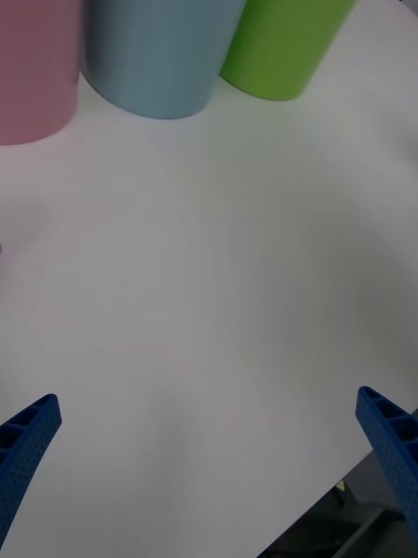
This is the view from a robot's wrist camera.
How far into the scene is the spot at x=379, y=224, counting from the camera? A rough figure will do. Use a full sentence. Along the camera's viewing axis, the spot at x=379, y=224 is 0.44 m out.
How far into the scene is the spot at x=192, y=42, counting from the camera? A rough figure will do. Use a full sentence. Along the camera's viewing axis, the spot at x=192, y=42 is 0.36 m out.
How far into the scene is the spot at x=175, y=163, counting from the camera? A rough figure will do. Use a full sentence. Along the camera's viewing axis, the spot at x=175, y=163 is 0.40 m out.
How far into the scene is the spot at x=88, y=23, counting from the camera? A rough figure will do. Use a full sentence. Along the camera's viewing axis, the spot at x=88, y=23 is 0.38 m out.
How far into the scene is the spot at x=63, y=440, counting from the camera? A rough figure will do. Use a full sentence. Along the camera's viewing axis, the spot at x=63, y=440 is 0.24 m out.
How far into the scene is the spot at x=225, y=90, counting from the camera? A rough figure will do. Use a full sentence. Along the camera's viewing axis, the spot at x=225, y=90 is 0.49 m out.
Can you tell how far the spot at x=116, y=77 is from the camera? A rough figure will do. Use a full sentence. The distance between the camera and the spot at x=116, y=77 comes out to 0.39 m.
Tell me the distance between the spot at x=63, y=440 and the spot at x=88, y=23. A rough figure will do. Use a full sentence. Measured in 3D, the distance from the spot at x=63, y=440 to the spot at x=88, y=23 is 0.37 m.
